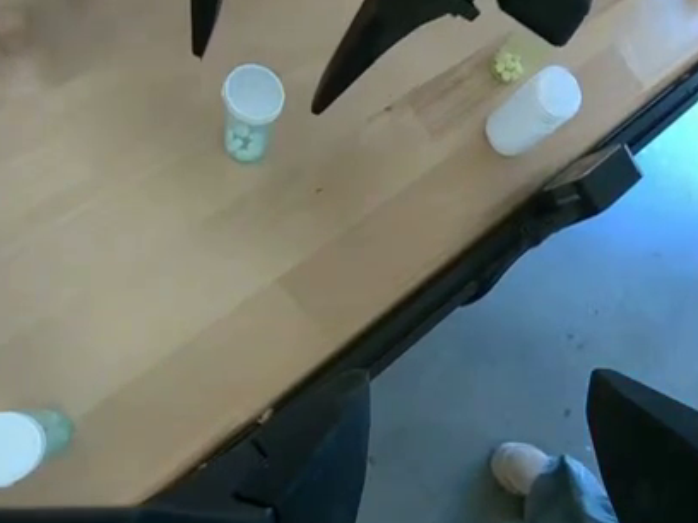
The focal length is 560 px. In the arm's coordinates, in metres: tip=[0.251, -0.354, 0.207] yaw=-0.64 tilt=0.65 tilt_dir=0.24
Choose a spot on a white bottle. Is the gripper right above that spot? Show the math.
White bottle: at (543, 105)
Spot straight below the gripper: (272, 384)
Error right in the image ≈ 0.131 m
Error up in the image ≈ 0.156 m
Image right, in the arm's axes = (cos(yaw), sin(yaw)) = (cos(-0.64), sin(-0.64)) = (0.802, -0.597)
Image up, in the arm's axes = (-sin(yaw), cos(yaw)) = (0.597, 0.802)
Move = error right * image right + error up * image up = 0.131 * (0.802, -0.597) + 0.156 * (0.597, 0.802) = (0.198, 0.047) m
Target = tip + move = (0.251, -0.354) + (0.198, 0.047) = (0.449, -0.307) m
Distance to move = sqrt(0.198^2 + 0.047^2) = 0.204 m
Lined up (within 0.02 m)? 0.204 >= 0.02, so no
